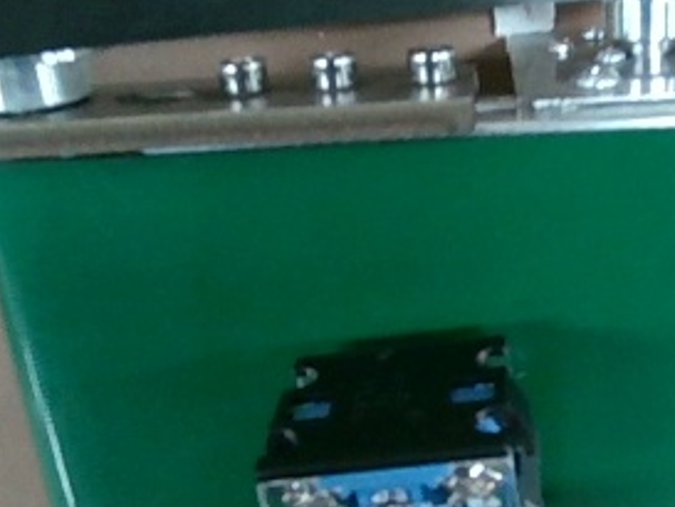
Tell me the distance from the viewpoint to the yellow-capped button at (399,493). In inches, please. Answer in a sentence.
I'd say 5.0 inches.
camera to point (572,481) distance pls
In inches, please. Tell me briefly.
Approximately 6.2 inches.
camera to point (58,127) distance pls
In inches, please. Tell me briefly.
Estimated at 5.8 inches.
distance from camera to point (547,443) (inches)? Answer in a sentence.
I'd say 6.2 inches.
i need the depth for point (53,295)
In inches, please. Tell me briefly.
Close to 6.2 inches.
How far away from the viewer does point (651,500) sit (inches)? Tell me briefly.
Estimated at 6.2 inches.
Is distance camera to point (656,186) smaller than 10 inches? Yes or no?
Yes.
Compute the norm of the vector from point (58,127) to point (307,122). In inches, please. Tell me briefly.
1.4 inches or so.
